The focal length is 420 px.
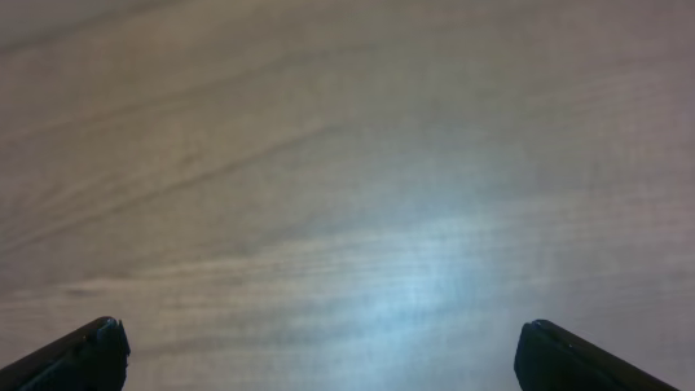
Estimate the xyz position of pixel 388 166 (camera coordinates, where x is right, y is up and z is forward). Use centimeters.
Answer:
(3.9, 2.8, 40.2)

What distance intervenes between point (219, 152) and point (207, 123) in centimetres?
4.3

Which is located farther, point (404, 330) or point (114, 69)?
point (114, 69)

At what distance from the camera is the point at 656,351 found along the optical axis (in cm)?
31.2

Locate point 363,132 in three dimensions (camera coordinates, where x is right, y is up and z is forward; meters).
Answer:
(0.015, 0.063, 0.421)

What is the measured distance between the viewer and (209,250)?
0.411m

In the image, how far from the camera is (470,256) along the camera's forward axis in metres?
0.359

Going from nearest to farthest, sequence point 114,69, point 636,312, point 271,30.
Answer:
point 636,312 → point 271,30 → point 114,69

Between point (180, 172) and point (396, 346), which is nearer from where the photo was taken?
point (396, 346)

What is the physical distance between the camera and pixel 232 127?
0.456 m

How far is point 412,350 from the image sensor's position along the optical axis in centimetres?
34.4

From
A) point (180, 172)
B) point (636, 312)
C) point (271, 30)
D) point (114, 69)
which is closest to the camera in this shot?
point (636, 312)

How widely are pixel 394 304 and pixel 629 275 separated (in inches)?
7.08

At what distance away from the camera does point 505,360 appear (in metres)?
0.329

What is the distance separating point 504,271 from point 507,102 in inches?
6.21

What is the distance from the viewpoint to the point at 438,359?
338 mm

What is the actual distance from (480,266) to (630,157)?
0.154 meters

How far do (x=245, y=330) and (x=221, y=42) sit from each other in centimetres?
34.2

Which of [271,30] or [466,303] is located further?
[271,30]

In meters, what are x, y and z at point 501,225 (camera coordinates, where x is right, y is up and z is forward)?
(0.129, -0.025, 0.363)

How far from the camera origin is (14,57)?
0.584m

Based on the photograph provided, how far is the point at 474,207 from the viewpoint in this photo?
1.222 ft

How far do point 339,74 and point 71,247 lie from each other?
35.3 centimetres
